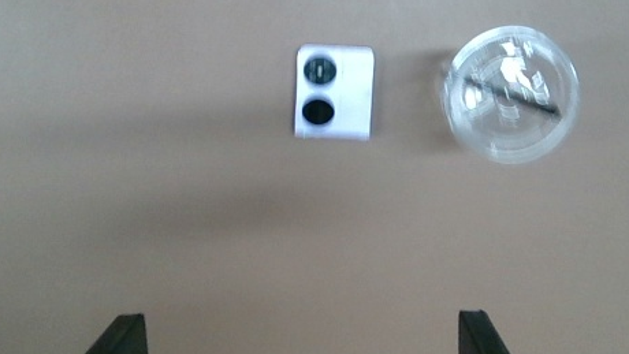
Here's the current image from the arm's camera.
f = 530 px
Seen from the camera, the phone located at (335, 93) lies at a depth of 52.3 centimetres.
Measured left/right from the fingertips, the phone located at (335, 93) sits 1.2 centimetres right.
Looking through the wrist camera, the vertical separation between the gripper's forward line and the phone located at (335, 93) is 5.1 centimetres up.
